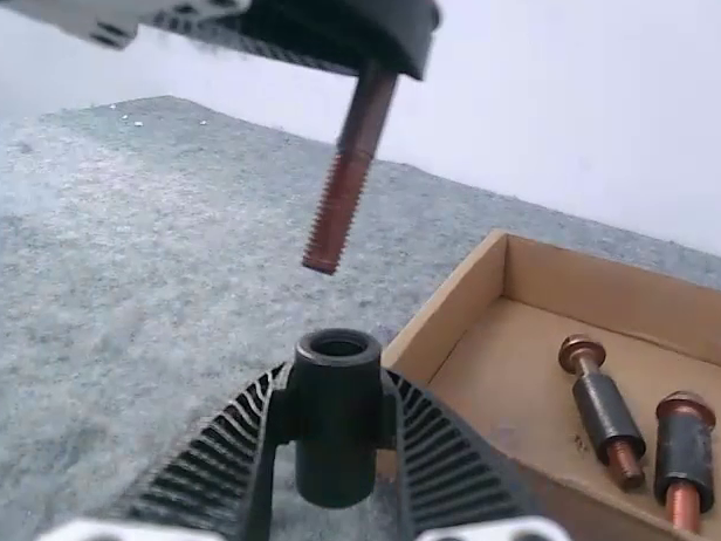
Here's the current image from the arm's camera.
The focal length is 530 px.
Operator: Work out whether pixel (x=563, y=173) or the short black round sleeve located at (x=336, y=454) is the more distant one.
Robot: pixel (x=563, y=173)
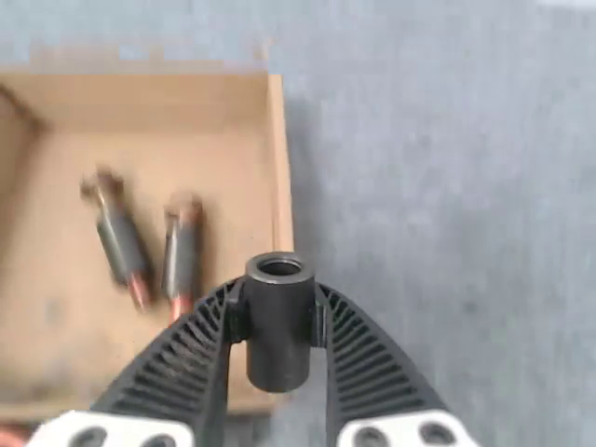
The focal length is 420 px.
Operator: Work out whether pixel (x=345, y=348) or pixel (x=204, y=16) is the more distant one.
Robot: pixel (x=204, y=16)
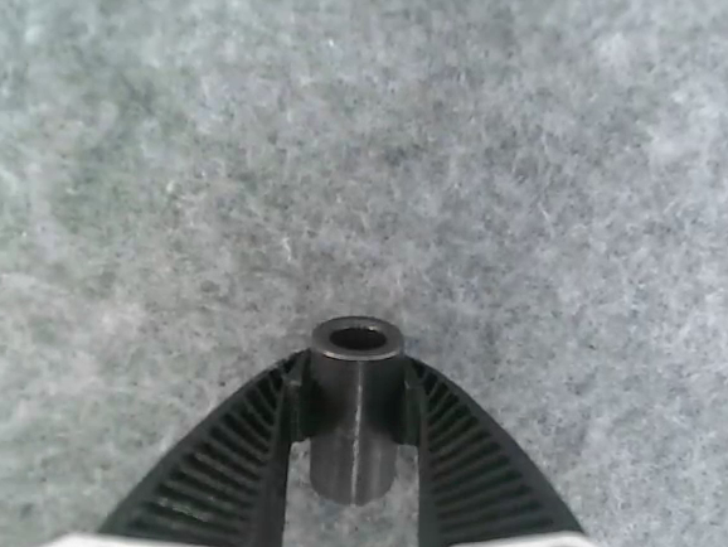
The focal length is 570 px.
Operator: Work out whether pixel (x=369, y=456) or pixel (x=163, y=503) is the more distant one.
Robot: pixel (x=369, y=456)
